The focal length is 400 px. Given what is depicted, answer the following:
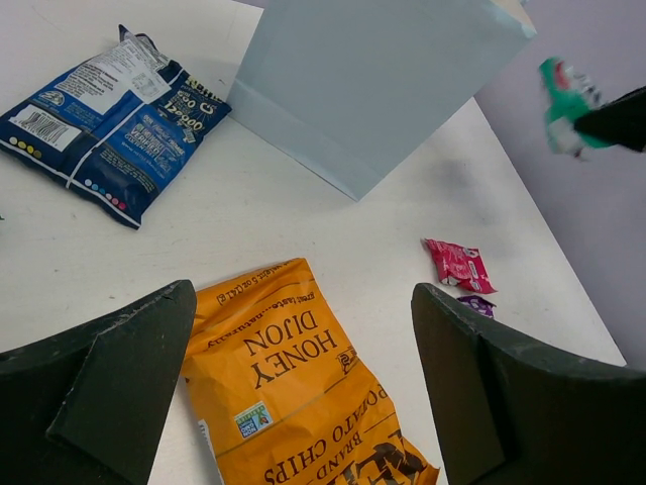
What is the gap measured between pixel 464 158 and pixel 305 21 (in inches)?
17.87

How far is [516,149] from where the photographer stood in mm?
836

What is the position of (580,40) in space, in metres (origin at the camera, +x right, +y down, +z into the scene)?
(0.490, -0.379, 0.724)

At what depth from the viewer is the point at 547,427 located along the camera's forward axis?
0.062 meters

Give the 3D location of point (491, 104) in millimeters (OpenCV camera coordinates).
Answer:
(389, -314, 871)

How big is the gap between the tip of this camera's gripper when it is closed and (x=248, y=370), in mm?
178

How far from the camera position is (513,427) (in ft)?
0.238

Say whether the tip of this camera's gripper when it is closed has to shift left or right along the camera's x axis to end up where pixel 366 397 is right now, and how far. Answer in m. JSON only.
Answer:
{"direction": "right", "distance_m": 0.050}

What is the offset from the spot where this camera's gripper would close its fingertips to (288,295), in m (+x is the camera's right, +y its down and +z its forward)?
(-0.019, 0.028, 0.212)

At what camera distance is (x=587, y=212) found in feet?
2.429

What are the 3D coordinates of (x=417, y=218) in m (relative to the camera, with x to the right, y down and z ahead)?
(0.147, -0.040, 0.573)

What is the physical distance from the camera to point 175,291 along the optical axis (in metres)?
0.131

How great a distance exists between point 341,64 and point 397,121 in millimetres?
86

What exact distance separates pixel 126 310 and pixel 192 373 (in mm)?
214

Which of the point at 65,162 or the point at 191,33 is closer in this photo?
the point at 65,162

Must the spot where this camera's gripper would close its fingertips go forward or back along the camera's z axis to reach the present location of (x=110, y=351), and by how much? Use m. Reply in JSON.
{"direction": "back", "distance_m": 0.059}

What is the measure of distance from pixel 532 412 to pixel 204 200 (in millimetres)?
389

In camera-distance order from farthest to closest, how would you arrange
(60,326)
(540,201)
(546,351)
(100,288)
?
1. (540,201)
2. (100,288)
3. (60,326)
4. (546,351)

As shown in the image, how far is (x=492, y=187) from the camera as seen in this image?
71.5cm

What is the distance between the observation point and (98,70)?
1.211 feet

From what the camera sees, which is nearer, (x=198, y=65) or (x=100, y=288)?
(x=100, y=288)

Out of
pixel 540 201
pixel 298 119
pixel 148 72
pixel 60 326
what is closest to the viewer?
pixel 60 326

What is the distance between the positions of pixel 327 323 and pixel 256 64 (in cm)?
27.4

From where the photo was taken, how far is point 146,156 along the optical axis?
37.5 cm

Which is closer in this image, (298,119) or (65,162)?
(65,162)

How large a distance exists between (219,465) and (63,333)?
242mm

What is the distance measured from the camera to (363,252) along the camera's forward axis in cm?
49.3
